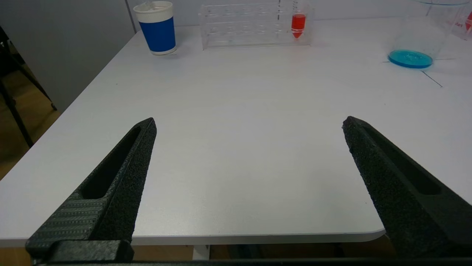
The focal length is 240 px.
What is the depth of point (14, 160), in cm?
151.0
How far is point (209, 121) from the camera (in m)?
0.338
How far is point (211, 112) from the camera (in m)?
0.353
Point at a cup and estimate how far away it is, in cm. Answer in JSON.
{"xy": [155, 13], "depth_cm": 46.3}
